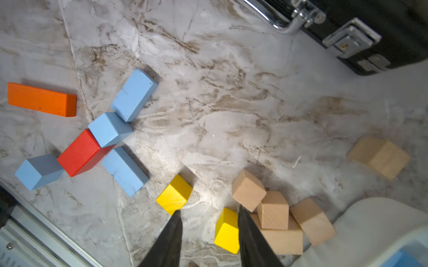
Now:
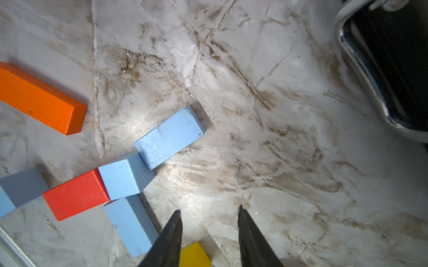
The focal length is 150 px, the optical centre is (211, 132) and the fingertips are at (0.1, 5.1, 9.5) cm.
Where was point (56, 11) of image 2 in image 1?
[44, 37]
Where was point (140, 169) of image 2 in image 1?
[117, 121]
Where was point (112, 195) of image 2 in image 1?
[101, 143]
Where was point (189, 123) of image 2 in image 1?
[141, 78]
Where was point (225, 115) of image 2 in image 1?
[168, 68]
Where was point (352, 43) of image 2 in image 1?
out of view
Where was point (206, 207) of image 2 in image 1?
[176, 143]
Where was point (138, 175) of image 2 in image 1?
[115, 124]
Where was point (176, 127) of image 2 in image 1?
[133, 82]
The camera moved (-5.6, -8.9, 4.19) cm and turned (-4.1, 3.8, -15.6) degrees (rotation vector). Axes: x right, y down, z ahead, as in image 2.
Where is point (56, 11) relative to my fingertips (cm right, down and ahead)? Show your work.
Same point in image 1: (44, 37)
Lens distortion: small
Without the rotation = (44, 37) rotated by (4.1, -3.8, 15.6) degrees = (47, -37)
Parallax in y = -37 - 11 = -48 px
Pixels from centre = -37 - 132 = -169 px
Depth = (focal length * move down - pixels from centre * move ahead) / parallax = (150 * (-8.9) - (-169) * 4.19) / (-48) = (-1335 - (-708.11)) / (-48) = -626.89 / (-48) = 13.1 cm
Right of the camera ~ -13.5 cm
Down from the camera ~ -9.9 cm
From the fingertips = (right, down, depth) - fingertips = (-13.5, -9.9, 13.1) - (0.1, 5.1, 9.5) = (-13.6, -15.0, 3.6) cm
Is that point where the fingertips would close? no
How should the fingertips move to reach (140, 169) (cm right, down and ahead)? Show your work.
Same point in image 1: (117, 121)
Lens distortion: small
Without the rotation = (117, 121) rotated by (4.1, -3.8, 15.6) degrees = (110, 82)
Parallax in y = 82 - 169 = -87 px
Pixels from centre = 82 - 132 = -50 px
Depth = (focal length * move down - pixels from centre * move ahead) / parallax = (150 * (-8.9) - (-50) * 4.19) / (-87) = (-1335 - (-209.5)) / (-87) = -1125.5 / (-87) = 12.9 cm
Right of the camera ~ -6.1 cm
Down from the camera ~ 3.0 cm
From the fingertips = (right, down, depth) - fingertips = (-6.1, 3.0, 12.9) - (0.1, 5.1, 9.5) = (-6.2, -2.1, 3.4) cm
Is that point where the fingertips would close? no
